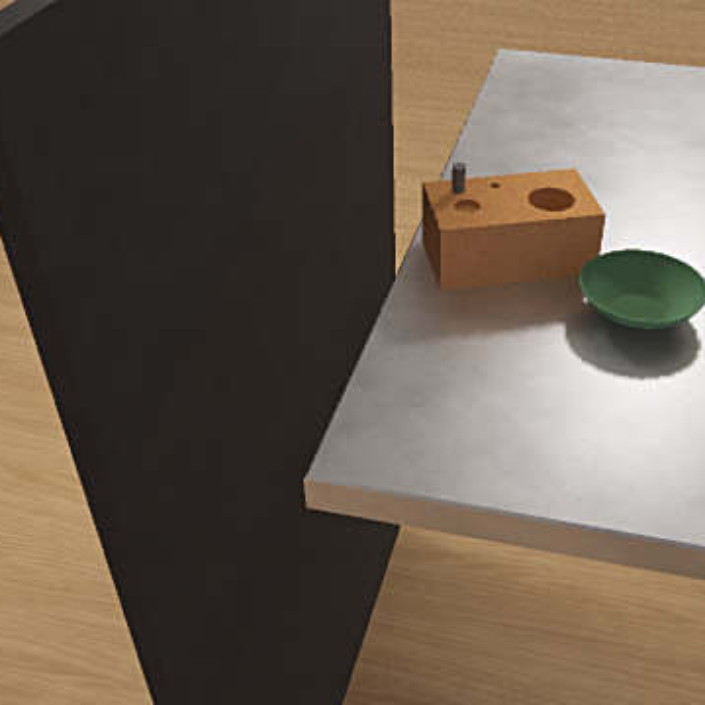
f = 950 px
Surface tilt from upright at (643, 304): 89°
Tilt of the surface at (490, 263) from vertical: 0°
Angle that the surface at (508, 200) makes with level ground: 0°
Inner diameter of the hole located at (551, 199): 37 mm
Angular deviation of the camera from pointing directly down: 51°
